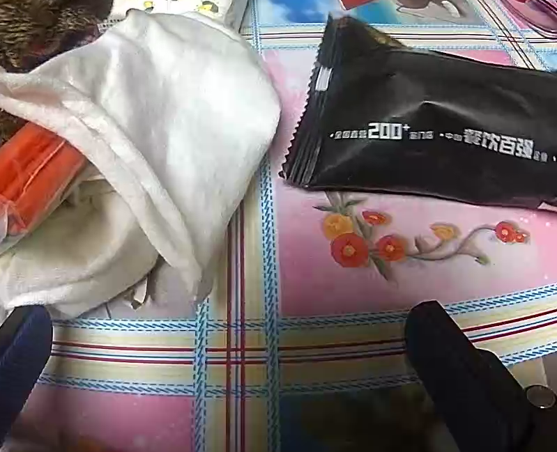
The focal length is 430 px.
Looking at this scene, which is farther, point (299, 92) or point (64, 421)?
point (299, 92)

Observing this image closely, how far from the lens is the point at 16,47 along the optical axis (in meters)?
0.101

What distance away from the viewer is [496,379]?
76 mm

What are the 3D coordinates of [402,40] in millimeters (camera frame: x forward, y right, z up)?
(194, 64, 91)

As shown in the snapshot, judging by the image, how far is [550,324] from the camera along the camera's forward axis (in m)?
0.120

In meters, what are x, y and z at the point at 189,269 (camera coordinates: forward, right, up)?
(0.108, -0.023, -0.011)

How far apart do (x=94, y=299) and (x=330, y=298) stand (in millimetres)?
69

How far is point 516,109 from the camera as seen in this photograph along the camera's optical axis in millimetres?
121

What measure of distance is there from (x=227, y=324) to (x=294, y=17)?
0.160 m

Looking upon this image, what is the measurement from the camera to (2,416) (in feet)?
0.233

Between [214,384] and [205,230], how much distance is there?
4.3 cm

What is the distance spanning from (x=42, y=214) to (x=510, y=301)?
13.9cm

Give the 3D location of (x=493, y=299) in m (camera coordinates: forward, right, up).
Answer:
(0.126, 0.070, -0.025)

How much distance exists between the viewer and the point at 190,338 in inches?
4.71

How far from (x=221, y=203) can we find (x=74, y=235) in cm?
4.2

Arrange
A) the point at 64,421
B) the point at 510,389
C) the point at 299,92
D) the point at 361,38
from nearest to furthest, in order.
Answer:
the point at 510,389
the point at 64,421
the point at 361,38
the point at 299,92

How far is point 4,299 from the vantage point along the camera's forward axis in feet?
0.309

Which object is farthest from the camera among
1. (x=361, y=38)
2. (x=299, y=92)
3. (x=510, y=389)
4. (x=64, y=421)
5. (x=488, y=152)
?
(x=299, y=92)

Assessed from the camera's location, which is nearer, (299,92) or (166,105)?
(166,105)

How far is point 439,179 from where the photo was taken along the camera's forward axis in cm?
13.7

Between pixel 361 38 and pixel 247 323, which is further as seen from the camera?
pixel 361 38

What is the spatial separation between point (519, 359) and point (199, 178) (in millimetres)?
114

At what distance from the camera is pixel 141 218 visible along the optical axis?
10.4 centimetres
